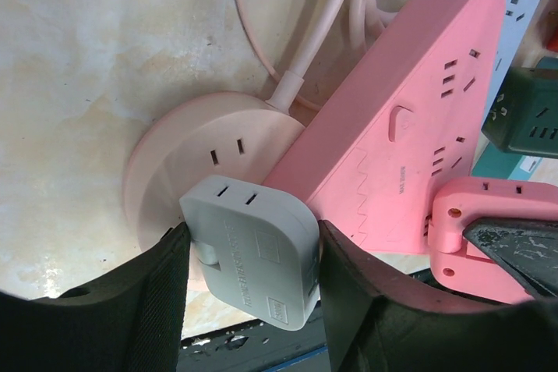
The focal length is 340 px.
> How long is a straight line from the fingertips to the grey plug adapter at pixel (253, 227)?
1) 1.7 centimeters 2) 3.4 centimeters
2)
